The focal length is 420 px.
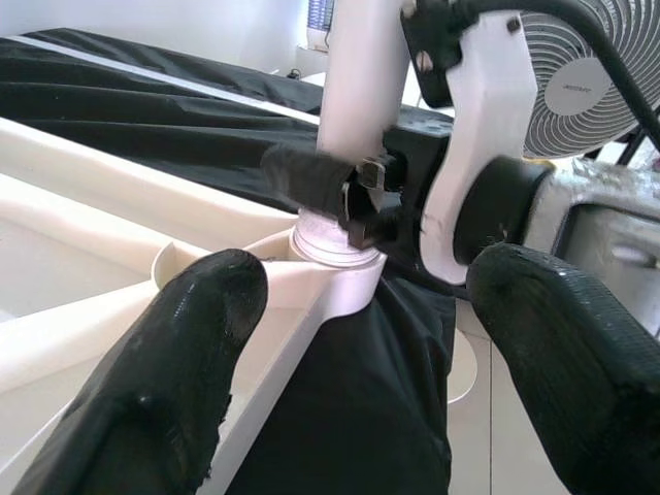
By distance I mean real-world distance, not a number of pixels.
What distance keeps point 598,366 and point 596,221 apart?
7.0cm

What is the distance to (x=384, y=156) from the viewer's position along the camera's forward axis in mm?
156

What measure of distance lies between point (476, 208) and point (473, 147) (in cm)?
2.0

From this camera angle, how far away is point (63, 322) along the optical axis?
14.5cm

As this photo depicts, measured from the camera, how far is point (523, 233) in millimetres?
133

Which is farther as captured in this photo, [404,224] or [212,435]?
[404,224]

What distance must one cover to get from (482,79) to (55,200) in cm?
19.3

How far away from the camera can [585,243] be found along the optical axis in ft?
0.393

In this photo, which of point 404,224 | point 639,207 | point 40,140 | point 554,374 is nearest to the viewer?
point 554,374

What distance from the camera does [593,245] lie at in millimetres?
117

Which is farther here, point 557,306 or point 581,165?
point 581,165

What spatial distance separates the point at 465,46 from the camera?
0.424ft

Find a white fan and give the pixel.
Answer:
(582, 78)

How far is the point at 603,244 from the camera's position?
11.4 cm

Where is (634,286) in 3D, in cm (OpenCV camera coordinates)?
(8.3, 1.1, 11.2)

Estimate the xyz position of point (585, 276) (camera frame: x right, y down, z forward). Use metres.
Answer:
(0.045, 0.005, 0.072)

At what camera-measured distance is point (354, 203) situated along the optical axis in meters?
0.160
